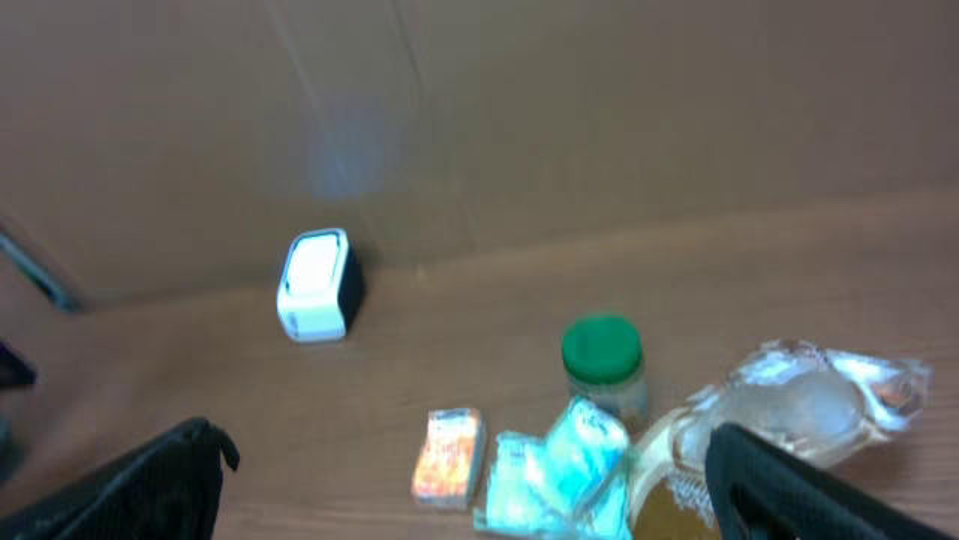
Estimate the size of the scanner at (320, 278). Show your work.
Actual size ≈ 15.7 cm
Edge pixels: (320, 230), (320, 342)
Apparent size = 342 − 230 = 112 px
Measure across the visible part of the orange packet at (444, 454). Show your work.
Actual size ≈ 5.6 cm
Edge pixels: (421, 448), (482, 464)
Apparent size = √((482 − 421)² + (464 − 448)²) = 63 px
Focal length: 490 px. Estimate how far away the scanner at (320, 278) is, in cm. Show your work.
Depth = focal length × actual size ÷ apparent size = 490 × 15.7 ÷ 112 = 68.7 cm
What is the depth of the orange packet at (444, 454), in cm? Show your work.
Depth = focal length × actual size ÷ apparent size = 490 × 5.6 ÷ 63 = 43.6 cm
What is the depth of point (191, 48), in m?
0.587
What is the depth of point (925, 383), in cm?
38.7
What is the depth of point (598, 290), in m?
0.578
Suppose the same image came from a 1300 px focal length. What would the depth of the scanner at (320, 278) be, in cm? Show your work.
Depth = focal length × actual size ÷ apparent size = 1300 × 15.7 ÷ 112 = 182.2 cm
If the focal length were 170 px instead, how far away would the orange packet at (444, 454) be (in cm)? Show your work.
Depth = focal length × actual size ÷ apparent size = 170 × 5.6 ÷ 63 = 15.1 cm
